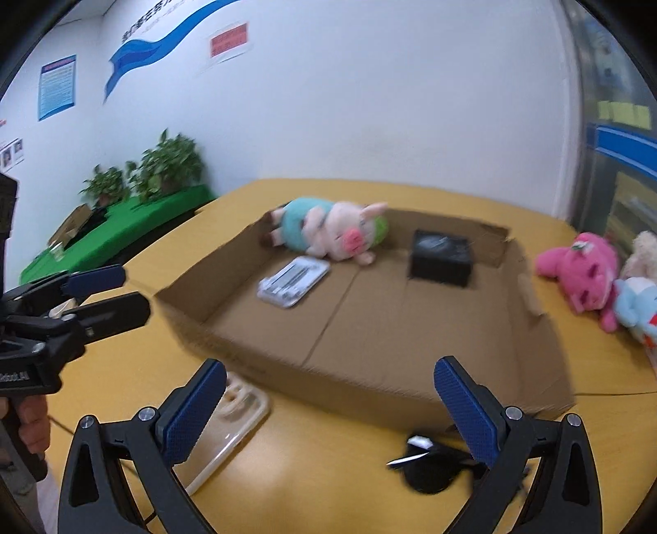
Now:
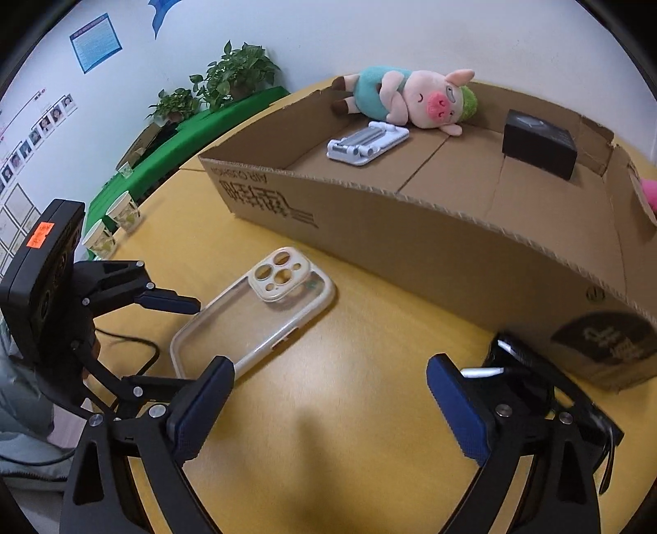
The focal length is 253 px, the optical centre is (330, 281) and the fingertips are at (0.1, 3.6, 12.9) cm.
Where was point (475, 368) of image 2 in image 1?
[396, 459]
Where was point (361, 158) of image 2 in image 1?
[289, 300]
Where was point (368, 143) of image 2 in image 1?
[294, 283]
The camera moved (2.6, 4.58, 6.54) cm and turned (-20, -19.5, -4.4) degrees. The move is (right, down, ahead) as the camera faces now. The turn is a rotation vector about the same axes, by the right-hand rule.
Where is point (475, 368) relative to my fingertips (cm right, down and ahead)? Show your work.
Match in image 1: (396, 459)
Lens distortion: too large to triangulate
Depth ≈ 12.2 cm
Right of the camera ≈ 8.3 cm
Down from the camera ≈ 5.0 cm
From the fingertips = (right, down, depth) - fingertips = (8.3, 5.0, 12.2) - (0.1, 3.6, 12.9) = (8.2, 1.4, -0.7) cm
Would closing now pinch that exact spot? no
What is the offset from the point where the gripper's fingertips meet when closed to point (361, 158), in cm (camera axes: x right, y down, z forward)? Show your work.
Match in image 1: (289, 300)
Lens distortion: too large to triangulate
Depth ≈ 25.6 cm
Right of the camera ≈ 3.4 cm
Down from the camera ≈ -13.7 cm
From the fingertips = (right, down, depth) - fingertips = (3.4, -13.7, 25.6) - (0.1, 3.6, 12.9) = (3.3, -17.3, 12.7) cm
Would closing now pinch that exact spot? no
